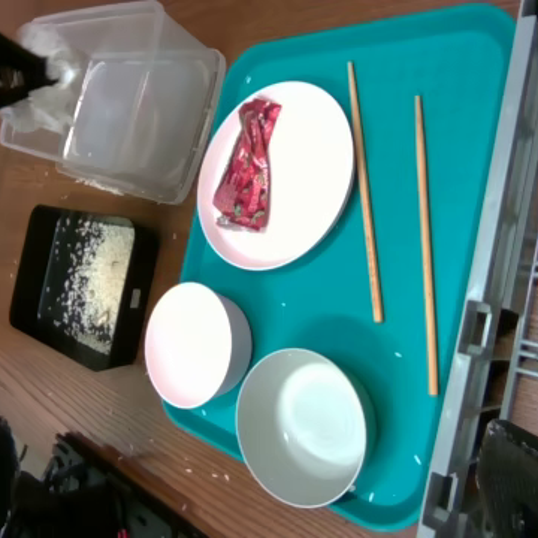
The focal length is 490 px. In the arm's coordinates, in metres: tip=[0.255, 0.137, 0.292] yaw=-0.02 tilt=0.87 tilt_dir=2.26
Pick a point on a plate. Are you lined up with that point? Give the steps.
Plate: at (311, 142)
Going straight down, the gripper lands at: (512, 387)
Error right in the picture ≈ -0.152 m
Error up in the picture ≈ 0.218 m
Picture right, in the arm's axes = (cos(yaw), sin(yaw)) = (cos(-0.02), sin(-0.02)) = (1.000, -0.020)
Picture up, in the arm's axes = (-sin(yaw), cos(yaw)) = (0.020, 1.000)
Move = error right · picture right + error up · picture up = -0.152 · (1.000, -0.020) + 0.218 · (0.020, 1.000) = (-0.148, 0.221) m
New position = tip + move = (0.255, 0.137) + (-0.148, 0.221) = (0.107, 0.358) m
Length of the move = √((-0.148)² + 0.221²) = 0.266 m
Lined up (within 0.02 m)? 0.266 ≥ 0.02, so no
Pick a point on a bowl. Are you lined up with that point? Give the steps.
Bowl: at (304, 408)
Going straight down, the gripper lands at: (512, 387)
Error right in the picture ≈ -0.167 m
Error up in the picture ≈ -0.024 m
Picture right, in the arm's axes = (cos(yaw), sin(yaw)) = (cos(-0.02), sin(-0.02)) = (1.000, -0.020)
Picture up, in the arm's axes = (-sin(yaw), cos(yaw)) = (0.020, 1.000)
Move = error right · picture right + error up · picture up = -0.167 · (1.000, -0.020) + (-0.024) · (0.020, 1.000) = (-0.167, -0.021) m
New position = tip + move = (0.255, 0.137) + (-0.167, -0.021) = (0.088, 0.116) m
Length of the move = √((-0.167)² + (-0.021)²) = 0.168 m
Lined up (within 0.02 m)? 0.168 ≥ 0.02, so no
